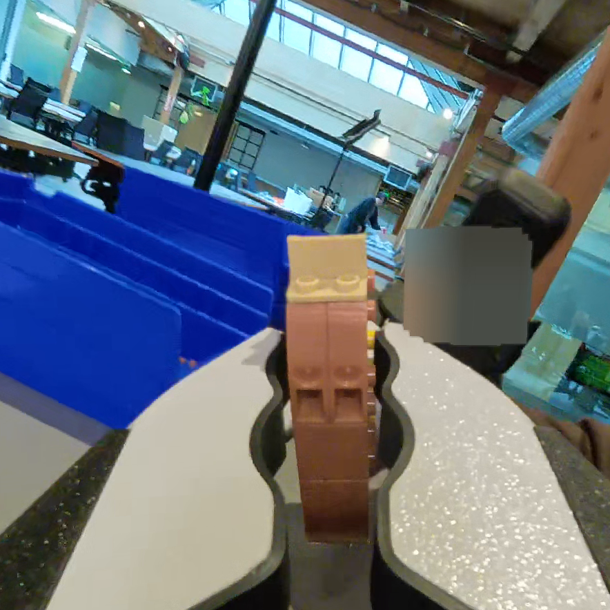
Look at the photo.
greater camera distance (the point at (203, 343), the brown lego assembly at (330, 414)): point at (203, 343)
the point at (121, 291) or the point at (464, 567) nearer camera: point at (464, 567)
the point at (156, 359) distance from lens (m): 0.363
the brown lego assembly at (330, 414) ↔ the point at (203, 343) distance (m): 0.468
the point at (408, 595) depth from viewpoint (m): 0.064
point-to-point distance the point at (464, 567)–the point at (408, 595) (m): 0.008
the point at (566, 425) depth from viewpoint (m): 0.446
